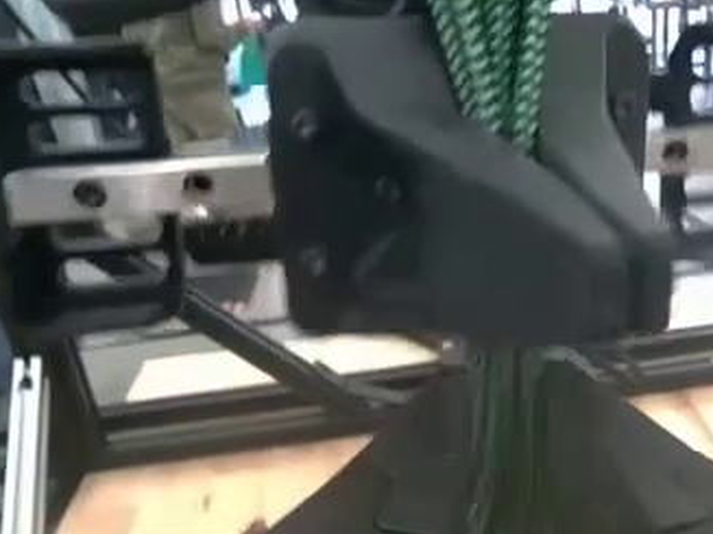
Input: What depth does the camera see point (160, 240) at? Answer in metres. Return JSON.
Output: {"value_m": 0.151}
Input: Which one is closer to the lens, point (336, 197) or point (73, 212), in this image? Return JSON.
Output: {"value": "point (336, 197)"}
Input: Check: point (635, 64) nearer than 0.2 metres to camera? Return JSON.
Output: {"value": true}
